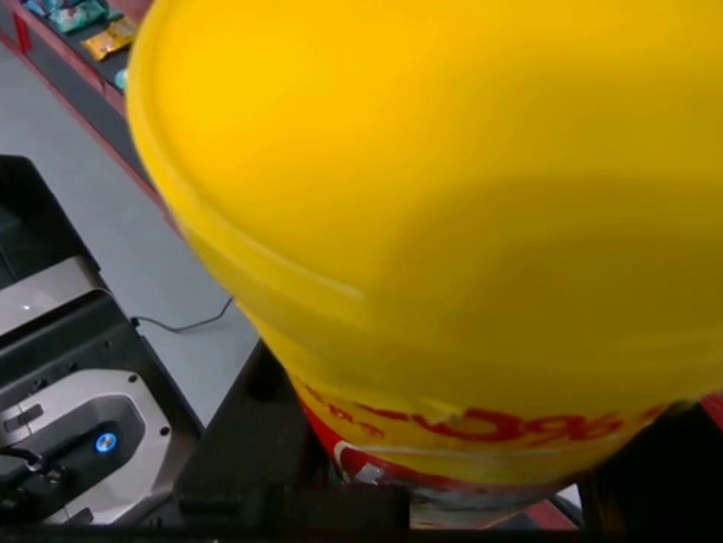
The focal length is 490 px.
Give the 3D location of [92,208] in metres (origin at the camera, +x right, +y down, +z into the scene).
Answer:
(-0.854, -0.200, 1.663)

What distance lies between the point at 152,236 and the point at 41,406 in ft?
3.997

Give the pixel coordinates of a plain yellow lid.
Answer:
[493,227]

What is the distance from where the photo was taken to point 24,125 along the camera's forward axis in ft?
6.224

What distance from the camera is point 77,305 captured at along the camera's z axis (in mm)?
478

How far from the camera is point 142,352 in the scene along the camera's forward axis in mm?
470

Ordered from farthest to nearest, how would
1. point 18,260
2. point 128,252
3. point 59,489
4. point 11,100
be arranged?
point 11,100 → point 128,252 → point 18,260 → point 59,489

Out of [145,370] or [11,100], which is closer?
[145,370]

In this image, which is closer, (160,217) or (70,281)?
(70,281)

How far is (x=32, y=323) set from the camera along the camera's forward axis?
0.463 meters

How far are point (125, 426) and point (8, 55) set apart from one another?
91.47 inches

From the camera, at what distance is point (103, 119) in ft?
5.876

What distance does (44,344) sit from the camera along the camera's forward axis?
1.523ft

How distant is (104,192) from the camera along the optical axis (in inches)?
66.66

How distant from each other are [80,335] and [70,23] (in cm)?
117.5

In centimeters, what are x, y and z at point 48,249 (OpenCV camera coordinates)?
(-30.8, -2.2, 51.8)

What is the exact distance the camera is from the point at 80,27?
1310 mm

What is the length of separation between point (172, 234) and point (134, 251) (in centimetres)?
11.7
